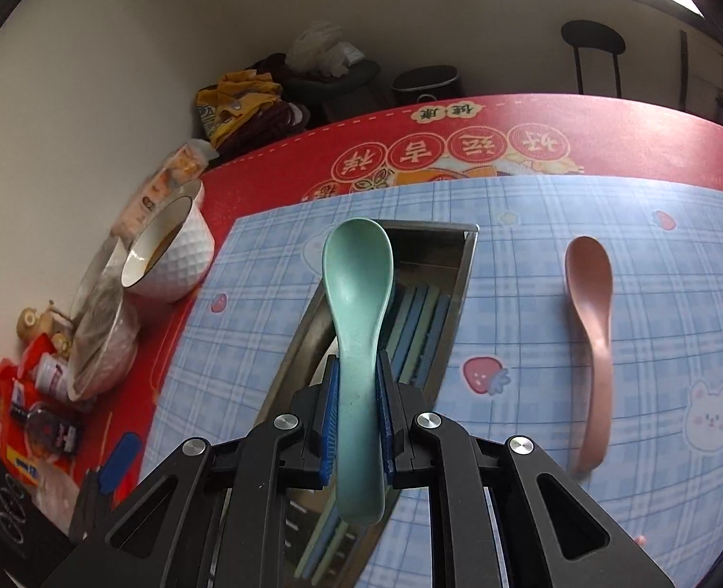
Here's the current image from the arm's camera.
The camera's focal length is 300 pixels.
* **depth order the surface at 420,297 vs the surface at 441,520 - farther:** the surface at 420,297
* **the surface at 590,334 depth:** 5.3 inches
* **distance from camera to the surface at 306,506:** 6.2 inches
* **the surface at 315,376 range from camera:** 7.4 inches
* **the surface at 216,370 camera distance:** 9.9 inches
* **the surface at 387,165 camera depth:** 12.5 inches
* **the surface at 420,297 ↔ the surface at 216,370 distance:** 7.7 inches
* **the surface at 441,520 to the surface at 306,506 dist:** 6.0 inches
